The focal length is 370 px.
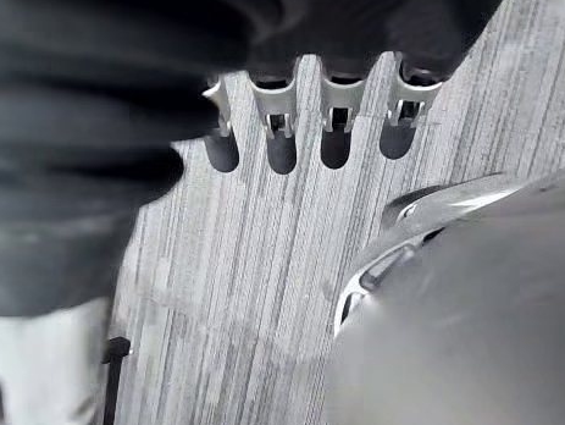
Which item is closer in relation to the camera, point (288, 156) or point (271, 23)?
point (271, 23)

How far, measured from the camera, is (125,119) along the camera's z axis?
5.2 cm

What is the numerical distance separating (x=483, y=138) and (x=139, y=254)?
81.1cm

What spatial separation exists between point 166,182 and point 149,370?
102.8 cm

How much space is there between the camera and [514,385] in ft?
0.312

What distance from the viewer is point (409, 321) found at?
0.448 feet

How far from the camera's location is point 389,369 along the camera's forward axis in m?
0.127

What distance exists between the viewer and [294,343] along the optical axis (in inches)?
28.57

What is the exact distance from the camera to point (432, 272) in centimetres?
15.3

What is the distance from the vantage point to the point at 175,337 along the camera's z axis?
0.891m

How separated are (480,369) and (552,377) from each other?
1.7 cm

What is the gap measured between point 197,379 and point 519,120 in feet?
2.682

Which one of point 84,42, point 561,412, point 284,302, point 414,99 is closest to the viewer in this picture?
point 84,42

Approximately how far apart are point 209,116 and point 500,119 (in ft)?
1.910

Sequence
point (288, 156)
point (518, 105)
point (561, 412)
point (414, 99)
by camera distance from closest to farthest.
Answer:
point (561, 412)
point (414, 99)
point (288, 156)
point (518, 105)

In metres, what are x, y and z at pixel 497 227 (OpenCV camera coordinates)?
(0.085, 0.006, 0.148)

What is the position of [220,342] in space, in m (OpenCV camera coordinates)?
(-0.140, 0.293, 0.820)

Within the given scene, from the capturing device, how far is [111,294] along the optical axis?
2.77 inches

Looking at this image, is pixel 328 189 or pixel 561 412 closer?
pixel 561 412

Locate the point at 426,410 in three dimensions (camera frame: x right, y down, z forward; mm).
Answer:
(41, 57, 106)

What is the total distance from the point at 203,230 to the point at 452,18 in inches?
31.25

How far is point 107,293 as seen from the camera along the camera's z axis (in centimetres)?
6.9

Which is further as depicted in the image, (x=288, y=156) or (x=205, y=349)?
(x=205, y=349)
